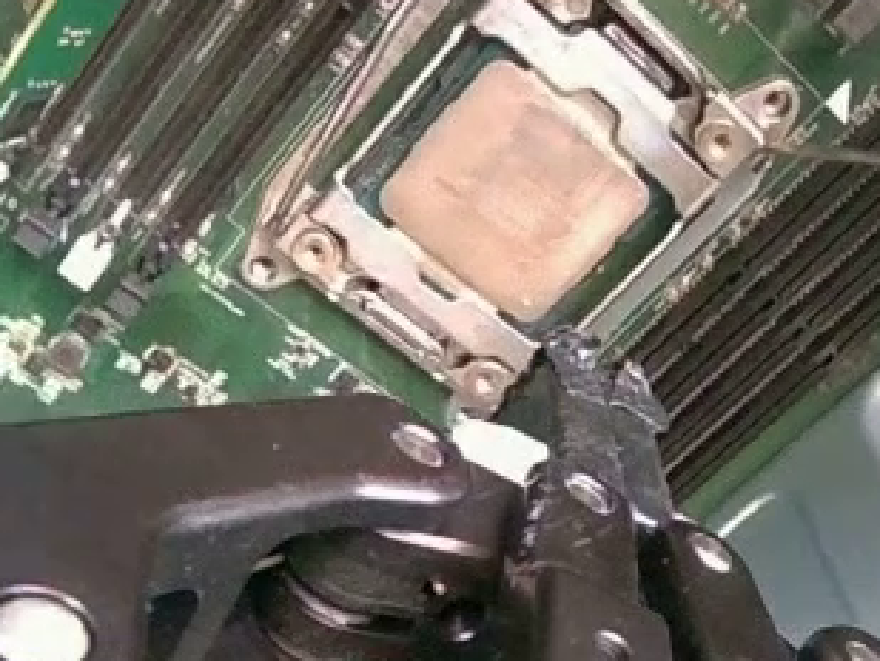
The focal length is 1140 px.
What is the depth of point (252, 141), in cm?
21.9
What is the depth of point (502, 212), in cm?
22.4
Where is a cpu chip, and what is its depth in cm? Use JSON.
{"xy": [516, 189], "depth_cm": 22.1}
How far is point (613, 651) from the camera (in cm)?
9.3
